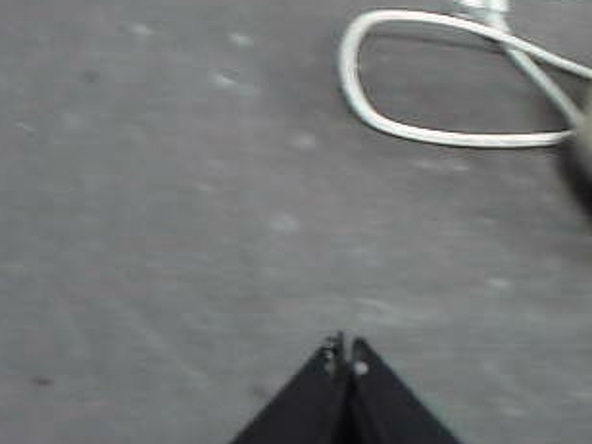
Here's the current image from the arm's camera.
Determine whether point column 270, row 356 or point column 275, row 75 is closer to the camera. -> Point column 270, row 356
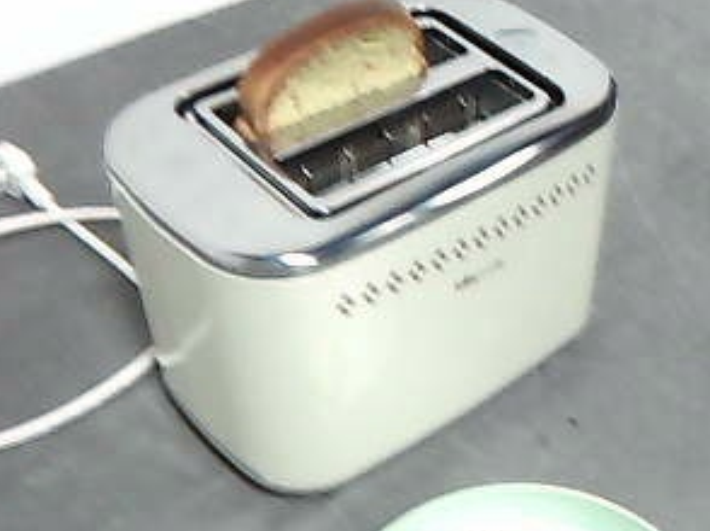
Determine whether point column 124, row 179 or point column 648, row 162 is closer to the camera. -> Point column 124, row 179
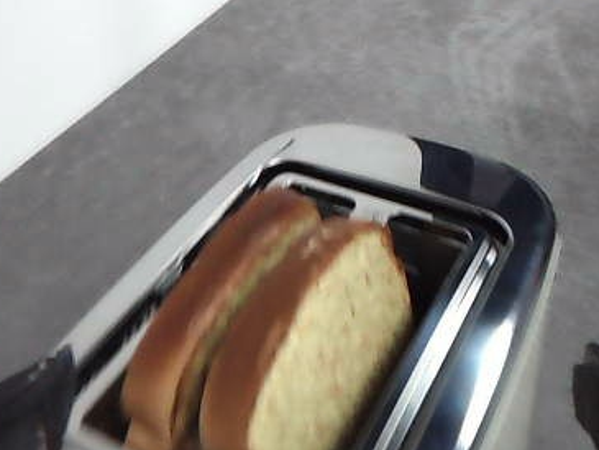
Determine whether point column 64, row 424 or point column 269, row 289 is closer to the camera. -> Point column 64, row 424
